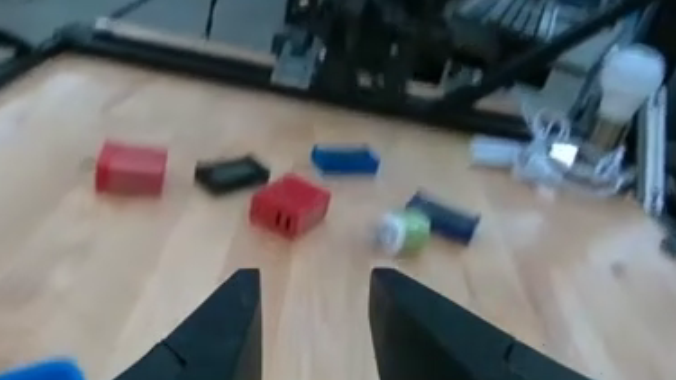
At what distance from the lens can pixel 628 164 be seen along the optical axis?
738mm

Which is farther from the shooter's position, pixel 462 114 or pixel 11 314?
pixel 462 114

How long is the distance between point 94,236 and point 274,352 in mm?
165

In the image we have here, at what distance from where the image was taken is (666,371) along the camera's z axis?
440 millimetres

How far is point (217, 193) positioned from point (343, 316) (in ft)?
0.558

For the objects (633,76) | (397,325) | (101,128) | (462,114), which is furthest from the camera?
(462,114)

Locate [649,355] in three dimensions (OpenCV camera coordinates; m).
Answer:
(0.222, 0.119, 0.453)

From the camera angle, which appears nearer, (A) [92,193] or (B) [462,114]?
(A) [92,193]

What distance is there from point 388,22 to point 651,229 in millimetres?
347

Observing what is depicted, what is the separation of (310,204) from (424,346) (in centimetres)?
40.1

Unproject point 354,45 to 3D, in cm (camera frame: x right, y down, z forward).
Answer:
(1.4, -14.4, 59.1)

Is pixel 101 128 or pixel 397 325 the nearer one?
pixel 397 325

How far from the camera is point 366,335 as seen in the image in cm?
39.6

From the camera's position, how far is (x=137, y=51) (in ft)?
2.478

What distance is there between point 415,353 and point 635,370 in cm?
41.1

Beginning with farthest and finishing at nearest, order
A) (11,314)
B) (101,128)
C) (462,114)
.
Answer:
(462,114) > (101,128) > (11,314)

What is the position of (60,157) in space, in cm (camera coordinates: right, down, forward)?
(-25.3, -3.0, 50.3)

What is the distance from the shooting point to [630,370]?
43.2 centimetres

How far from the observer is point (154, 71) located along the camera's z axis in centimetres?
74.4

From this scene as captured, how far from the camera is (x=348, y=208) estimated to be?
0.542m

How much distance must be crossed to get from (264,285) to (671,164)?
614mm

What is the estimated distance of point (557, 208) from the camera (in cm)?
64.1

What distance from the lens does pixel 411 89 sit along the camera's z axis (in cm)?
83.1
